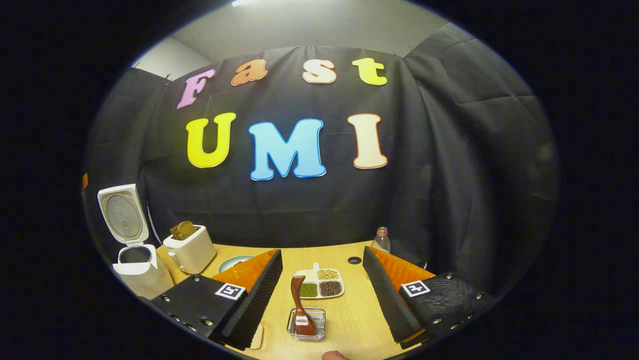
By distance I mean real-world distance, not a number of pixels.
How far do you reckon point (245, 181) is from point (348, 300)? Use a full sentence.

Measured point to point, point (245, 181) and point (348, 300) are 28.4 inches apart.

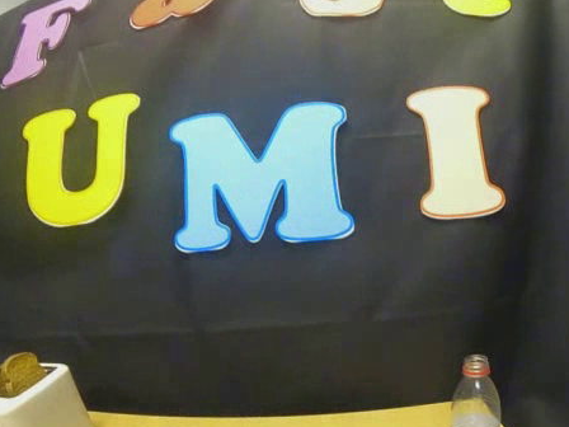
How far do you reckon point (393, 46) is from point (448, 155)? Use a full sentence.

Measured point to point, point (393, 46) and point (448, 155) are 12.3 inches apart.

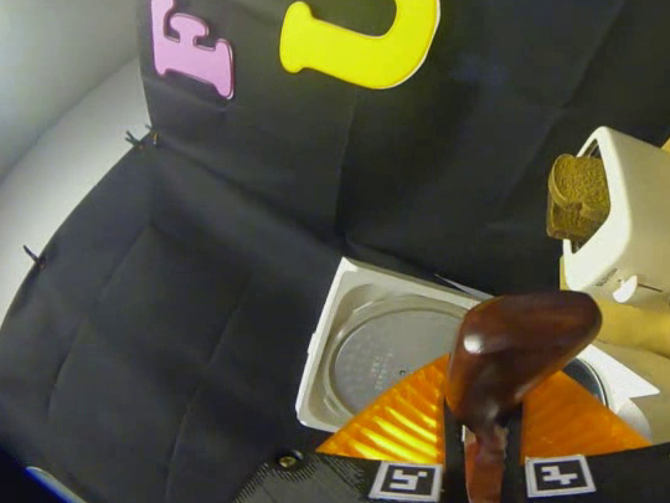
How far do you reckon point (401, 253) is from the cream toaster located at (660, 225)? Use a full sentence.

Measured point to point, point (401, 253) and the cream toaster located at (660, 225) are 34.1 inches apart.

